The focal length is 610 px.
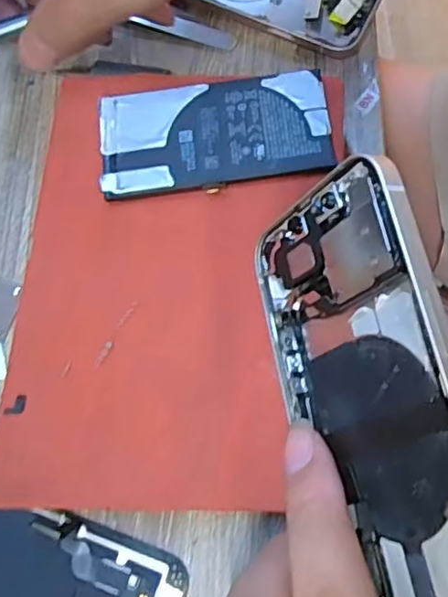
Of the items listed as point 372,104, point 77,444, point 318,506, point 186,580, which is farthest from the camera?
point 372,104

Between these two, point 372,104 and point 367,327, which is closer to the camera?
point 367,327

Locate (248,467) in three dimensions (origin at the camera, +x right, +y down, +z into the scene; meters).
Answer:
(0.009, 0.053, 0.205)

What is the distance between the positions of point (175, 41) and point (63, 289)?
0.141 metres

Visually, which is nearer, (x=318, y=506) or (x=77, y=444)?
(x=318, y=506)

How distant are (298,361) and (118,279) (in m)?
0.071

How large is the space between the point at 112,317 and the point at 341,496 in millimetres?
98

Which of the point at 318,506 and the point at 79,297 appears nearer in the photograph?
the point at 318,506

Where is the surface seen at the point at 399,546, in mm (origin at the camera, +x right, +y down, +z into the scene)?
(48, 66, 170)

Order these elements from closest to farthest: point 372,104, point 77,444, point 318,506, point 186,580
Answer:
point 318,506 → point 77,444 → point 186,580 → point 372,104

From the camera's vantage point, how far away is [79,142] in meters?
0.243

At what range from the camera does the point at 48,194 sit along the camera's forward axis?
9.50 inches

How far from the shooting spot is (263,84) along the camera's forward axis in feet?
0.760

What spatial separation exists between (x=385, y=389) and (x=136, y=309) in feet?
0.310

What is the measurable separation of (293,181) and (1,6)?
0.149 metres

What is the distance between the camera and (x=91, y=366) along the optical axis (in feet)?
0.721

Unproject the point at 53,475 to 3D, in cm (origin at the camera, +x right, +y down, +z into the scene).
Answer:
(-5.2, 5.4, 21.3)

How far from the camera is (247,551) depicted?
0.239m

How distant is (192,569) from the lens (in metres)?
0.238

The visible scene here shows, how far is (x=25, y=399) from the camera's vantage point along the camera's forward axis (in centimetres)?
22.0

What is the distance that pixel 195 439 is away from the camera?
0.692ft

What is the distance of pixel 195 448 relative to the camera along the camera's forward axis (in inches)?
8.27
